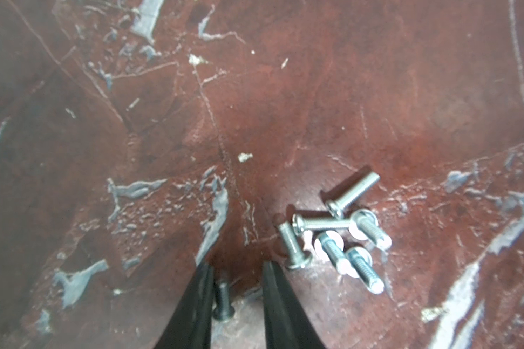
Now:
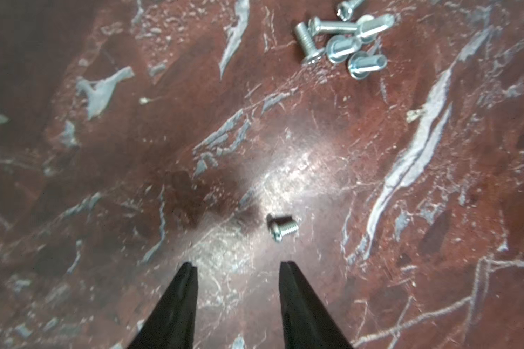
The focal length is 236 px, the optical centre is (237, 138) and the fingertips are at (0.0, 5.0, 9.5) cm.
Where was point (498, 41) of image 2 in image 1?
out of view
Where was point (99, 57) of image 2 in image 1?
[76, 251]
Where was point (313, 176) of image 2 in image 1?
out of view
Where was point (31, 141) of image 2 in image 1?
[9, 327]
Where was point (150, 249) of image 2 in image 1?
out of view
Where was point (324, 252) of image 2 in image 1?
out of view
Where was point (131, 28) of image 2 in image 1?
[108, 224]
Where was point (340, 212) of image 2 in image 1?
out of view
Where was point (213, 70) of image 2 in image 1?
[188, 264]
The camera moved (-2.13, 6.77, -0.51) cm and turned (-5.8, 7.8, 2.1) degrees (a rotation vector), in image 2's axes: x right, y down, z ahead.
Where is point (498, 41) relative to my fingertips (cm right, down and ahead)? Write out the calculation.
Same point in image 1: out of view, so can't triangulate
Estimated depth ~ 12.1 cm
Right of the camera ~ 13.5 cm
Down from the camera ~ -4.7 cm
From the fingertips = (right, down, depth) - fingertips = (13.5, -4.7, 12.1) - (0.0, 5.0, 9.5) = (13.5, -9.7, 2.6) cm
If I closed now, would that point be between the fingertips? no
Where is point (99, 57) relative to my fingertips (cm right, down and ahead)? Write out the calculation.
Same point in image 1: (76, 251)
Lens distortion: small
With the camera's turn undone = (76, 251) rotated by (5.8, -7.8, -2.1) degrees = (37, 240)
Shift in y = 240 - 57 = 183 px
Pixels from centre = 240 - 138 = 102 px
Depth = (focal length * move down - pixels from centre * move ahead) / shift = (236 * 6.77 - 102 * (-0.51)) / 183 = (1597.72 - (-52.02)) / 183 = 1649.74 / 183 = 9.0 cm
Right of the camera ~ -5.3 cm
Down from the camera ~ -2.9 cm
From the fingertips = (right, down, depth) - fingertips = (-5.3, -2.9, 9.0) - (0.0, 5.0, 9.5) = (-5.3, -7.9, -0.5) cm
If I closed now, would that point be between the fingertips? no
